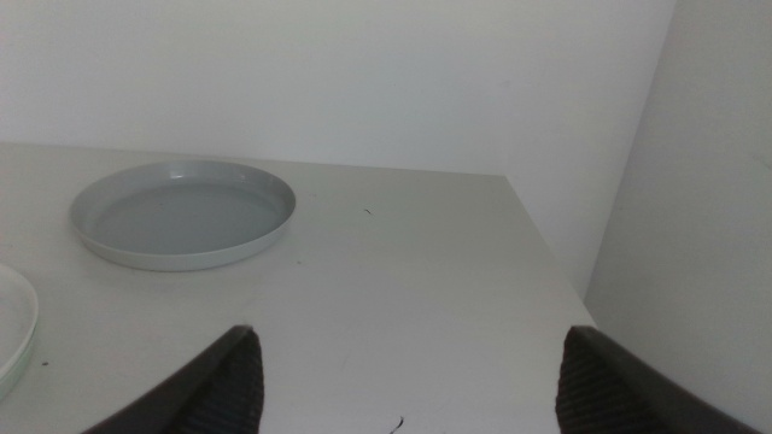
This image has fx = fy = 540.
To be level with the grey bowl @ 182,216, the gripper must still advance 0.366 m.
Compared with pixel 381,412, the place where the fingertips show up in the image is higher.
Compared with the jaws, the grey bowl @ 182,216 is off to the left.
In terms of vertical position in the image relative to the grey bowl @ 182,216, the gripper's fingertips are further down.
